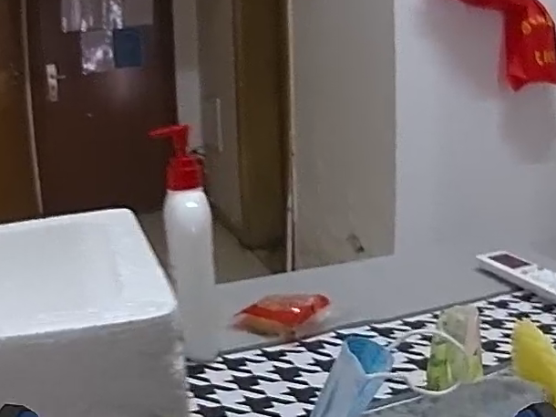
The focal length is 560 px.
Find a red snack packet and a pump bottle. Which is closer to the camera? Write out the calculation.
Red snack packet: at (284, 314), depth ≈ 51.8 cm
Pump bottle: at (187, 230), depth ≈ 44.4 cm
Compare the depths: 44.4 < 51.8
Closer: pump bottle
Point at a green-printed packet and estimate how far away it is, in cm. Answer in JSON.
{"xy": [453, 344], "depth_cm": 38.0}
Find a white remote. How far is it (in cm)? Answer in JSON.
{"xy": [544, 282], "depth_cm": 56.3}
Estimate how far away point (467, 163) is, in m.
1.600
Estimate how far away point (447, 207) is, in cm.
161.9
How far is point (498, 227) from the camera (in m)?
1.702
